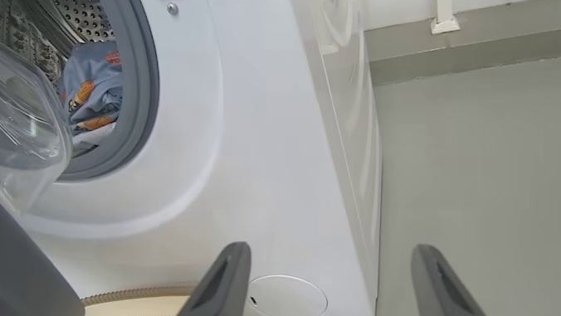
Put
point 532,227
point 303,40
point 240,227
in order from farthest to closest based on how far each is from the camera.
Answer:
1. point 532,227
2. point 240,227
3. point 303,40

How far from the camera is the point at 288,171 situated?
36.0 centimetres

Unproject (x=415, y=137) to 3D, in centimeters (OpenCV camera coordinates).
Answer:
(27.1, -4.1, 78.4)

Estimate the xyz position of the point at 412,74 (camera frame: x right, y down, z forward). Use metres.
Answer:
(0.319, -0.201, 0.957)

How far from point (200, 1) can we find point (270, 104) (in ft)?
0.296

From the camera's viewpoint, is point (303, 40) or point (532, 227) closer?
point (303, 40)

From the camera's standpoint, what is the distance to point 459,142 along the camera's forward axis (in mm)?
724

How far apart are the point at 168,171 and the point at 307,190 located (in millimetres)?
147

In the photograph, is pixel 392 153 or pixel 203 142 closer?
pixel 203 142

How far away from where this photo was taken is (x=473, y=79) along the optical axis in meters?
0.897

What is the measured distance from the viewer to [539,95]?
0.776 meters

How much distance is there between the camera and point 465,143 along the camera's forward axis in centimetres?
71.6

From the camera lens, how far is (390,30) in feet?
3.522

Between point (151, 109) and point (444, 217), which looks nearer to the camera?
point (151, 109)

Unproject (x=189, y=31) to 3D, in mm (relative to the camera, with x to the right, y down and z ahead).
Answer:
(-69, -97, 326)

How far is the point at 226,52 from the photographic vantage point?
12.22 inches

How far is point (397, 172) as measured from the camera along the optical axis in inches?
28.01

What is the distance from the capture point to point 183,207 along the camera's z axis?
420 millimetres

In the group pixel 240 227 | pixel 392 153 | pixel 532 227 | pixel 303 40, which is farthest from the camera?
pixel 392 153

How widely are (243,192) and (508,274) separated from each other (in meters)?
0.354

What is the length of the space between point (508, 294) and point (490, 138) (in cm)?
35.0

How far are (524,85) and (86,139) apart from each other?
32.72 inches

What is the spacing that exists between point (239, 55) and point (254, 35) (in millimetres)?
21
